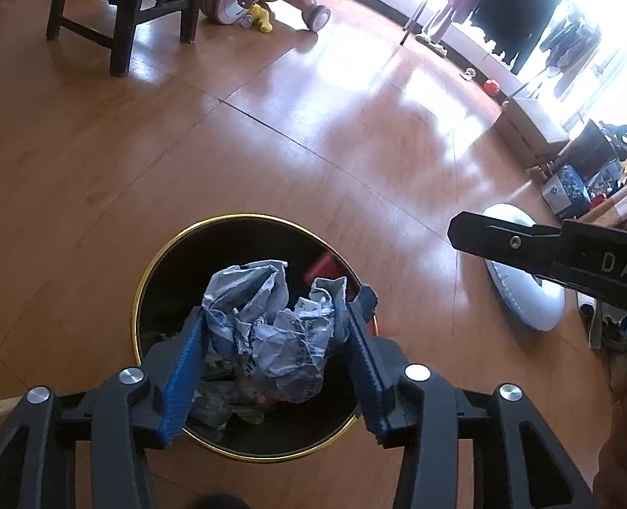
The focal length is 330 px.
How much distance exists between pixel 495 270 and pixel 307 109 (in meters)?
0.78

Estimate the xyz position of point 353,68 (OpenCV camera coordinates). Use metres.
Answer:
(0.198, -0.812, 1.270)

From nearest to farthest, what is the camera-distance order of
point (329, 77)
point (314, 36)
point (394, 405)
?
1. point (394, 405)
2. point (329, 77)
3. point (314, 36)

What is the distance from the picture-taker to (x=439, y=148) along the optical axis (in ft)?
4.04

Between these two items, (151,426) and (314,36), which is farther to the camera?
(314,36)

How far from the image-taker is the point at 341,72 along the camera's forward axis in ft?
3.92

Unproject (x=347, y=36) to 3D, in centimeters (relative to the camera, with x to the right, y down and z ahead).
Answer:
(22.3, -117.8, 149.5)

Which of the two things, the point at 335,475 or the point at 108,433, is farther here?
the point at 335,475

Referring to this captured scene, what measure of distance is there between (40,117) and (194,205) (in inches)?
18.23

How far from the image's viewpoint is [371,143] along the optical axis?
3.306 ft

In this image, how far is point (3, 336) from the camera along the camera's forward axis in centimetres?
32.6

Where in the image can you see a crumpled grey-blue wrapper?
[271,327]

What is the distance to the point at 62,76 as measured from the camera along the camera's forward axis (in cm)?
58.6

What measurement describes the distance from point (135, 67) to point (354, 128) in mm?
712

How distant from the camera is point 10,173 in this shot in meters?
0.43

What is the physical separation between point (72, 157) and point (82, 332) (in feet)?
1.22

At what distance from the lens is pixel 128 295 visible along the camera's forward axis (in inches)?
18.42

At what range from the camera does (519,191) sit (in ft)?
4.91
